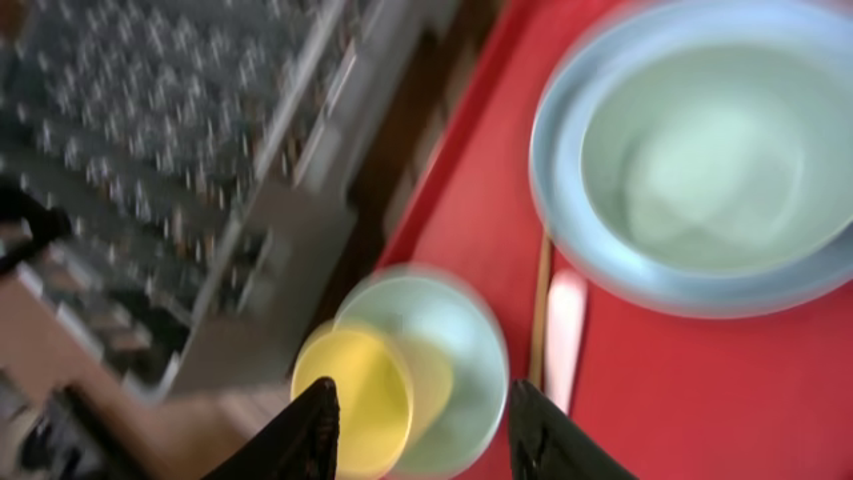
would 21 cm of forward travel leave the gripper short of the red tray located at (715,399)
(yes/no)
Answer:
No.
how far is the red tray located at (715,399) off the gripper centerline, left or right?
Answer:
6 in to the right.
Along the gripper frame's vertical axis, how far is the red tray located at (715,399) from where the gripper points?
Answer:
4 in down.
